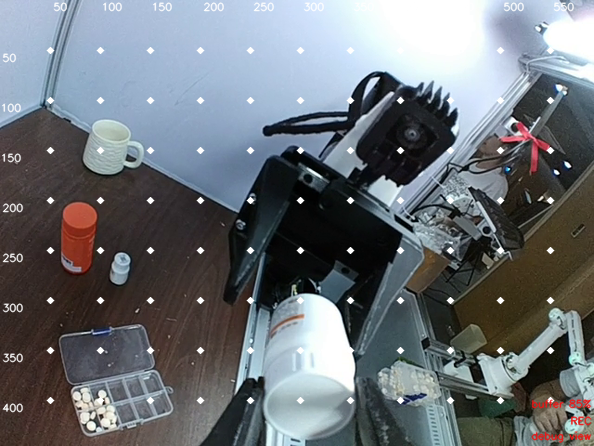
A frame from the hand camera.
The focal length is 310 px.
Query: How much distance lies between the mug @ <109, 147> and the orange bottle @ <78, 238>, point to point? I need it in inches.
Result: 10.5 in.
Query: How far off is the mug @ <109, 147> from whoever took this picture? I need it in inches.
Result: 21.0 in.
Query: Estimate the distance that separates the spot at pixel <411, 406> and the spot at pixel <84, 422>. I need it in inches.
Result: 24.6 in.
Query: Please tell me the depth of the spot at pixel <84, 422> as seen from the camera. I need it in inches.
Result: 10.5 in.
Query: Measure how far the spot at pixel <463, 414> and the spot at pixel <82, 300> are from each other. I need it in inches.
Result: 37.2 in.
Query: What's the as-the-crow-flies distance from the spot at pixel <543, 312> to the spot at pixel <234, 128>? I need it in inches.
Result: 100.9 in.
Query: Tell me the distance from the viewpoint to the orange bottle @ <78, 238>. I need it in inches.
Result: 14.0 in.
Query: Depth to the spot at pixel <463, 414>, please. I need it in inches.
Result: 27.9 in.
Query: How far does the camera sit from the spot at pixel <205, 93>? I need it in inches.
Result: 25.5 in.
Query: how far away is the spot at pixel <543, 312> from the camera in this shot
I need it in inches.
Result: 76.4 in.
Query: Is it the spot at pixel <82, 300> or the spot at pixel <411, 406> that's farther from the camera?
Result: The spot at pixel <411, 406>.
